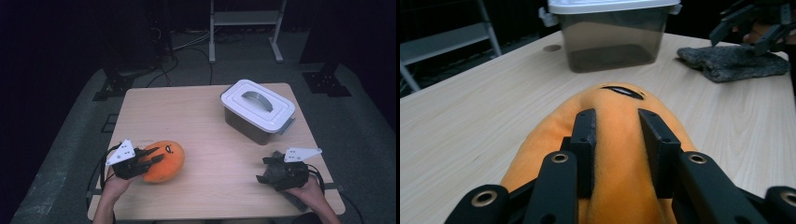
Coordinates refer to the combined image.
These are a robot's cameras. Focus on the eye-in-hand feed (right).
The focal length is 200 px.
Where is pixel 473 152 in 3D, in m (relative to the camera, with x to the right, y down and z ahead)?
(-0.167, 0.054, 0.270)

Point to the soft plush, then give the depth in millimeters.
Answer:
(619, 154), 86 millimeters

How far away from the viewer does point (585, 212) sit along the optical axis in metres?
0.078

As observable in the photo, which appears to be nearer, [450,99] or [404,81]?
[450,99]

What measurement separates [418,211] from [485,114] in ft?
0.518

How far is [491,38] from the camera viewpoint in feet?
6.303

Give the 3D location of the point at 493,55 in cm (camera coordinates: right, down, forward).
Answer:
(-112.8, -60.9, 216.4)

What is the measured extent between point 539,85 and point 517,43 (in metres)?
2.277

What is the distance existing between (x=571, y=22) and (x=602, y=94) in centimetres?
26.8

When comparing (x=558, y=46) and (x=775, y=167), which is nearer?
(x=775, y=167)

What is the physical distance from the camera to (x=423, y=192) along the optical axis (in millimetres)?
227

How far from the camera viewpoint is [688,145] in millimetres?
106

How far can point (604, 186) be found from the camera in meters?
0.079

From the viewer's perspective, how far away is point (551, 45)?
55.9 centimetres

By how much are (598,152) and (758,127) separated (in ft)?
0.994

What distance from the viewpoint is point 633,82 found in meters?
0.392

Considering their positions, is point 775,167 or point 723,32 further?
point 723,32

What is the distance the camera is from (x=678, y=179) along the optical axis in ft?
0.244
